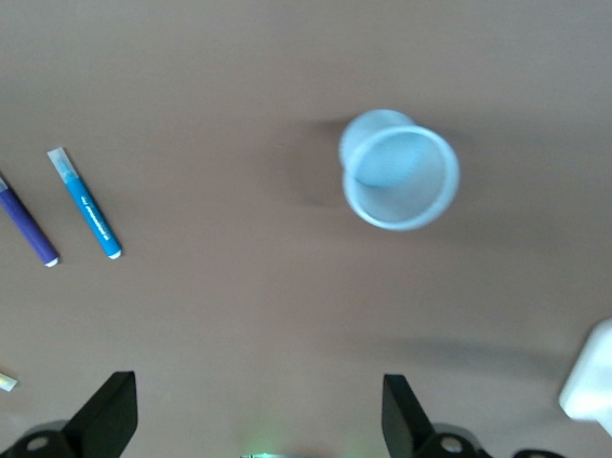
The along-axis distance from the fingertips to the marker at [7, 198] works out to twenty-nine centimetres.
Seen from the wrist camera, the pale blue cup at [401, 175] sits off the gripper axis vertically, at nine centimetres up.
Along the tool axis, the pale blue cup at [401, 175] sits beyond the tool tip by twenty-nine centimetres.
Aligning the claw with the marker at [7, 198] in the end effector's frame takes twenty-nine centimetres to the left and six centimetres up.
